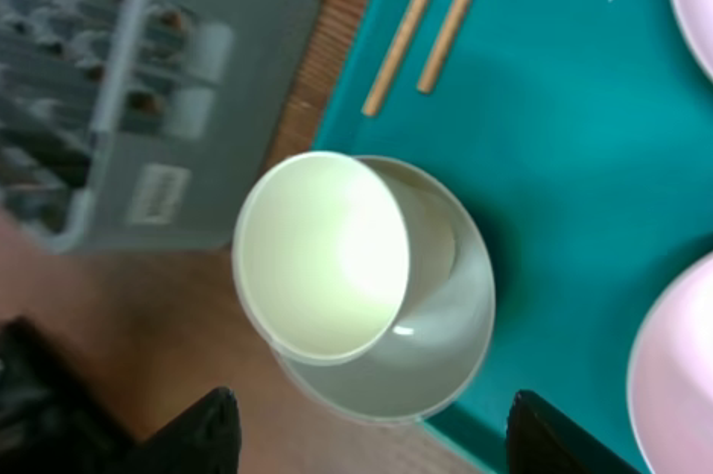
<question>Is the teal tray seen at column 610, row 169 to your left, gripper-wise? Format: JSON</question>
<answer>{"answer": false}</answer>
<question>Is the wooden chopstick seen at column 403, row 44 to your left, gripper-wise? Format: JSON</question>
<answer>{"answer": false}</answer>
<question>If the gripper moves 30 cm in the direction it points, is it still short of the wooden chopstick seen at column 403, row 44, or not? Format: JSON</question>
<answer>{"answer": false}</answer>
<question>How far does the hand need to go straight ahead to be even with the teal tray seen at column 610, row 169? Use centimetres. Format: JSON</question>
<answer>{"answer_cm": 13.9}</answer>
